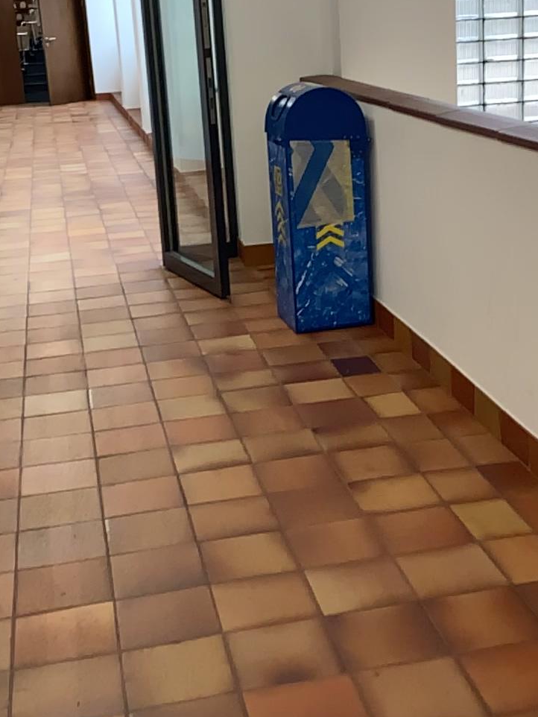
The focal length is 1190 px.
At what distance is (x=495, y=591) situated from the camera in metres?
3.00

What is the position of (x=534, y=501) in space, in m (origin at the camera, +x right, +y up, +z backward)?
(0.78, -0.42, -3.48)

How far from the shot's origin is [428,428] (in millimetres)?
4073

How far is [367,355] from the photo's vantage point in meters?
4.86

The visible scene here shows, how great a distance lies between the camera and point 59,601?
309 centimetres

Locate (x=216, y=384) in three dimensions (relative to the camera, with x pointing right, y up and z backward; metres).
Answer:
(-0.20, -0.10, -4.61)

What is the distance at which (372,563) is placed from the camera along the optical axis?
3.18 metres

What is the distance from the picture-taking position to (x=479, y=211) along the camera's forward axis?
3998 mm

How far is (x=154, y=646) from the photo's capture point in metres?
2.86

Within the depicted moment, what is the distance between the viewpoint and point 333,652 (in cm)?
278

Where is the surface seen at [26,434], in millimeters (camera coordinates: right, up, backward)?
(-851, -265, -4235)

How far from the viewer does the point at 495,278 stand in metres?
3.91
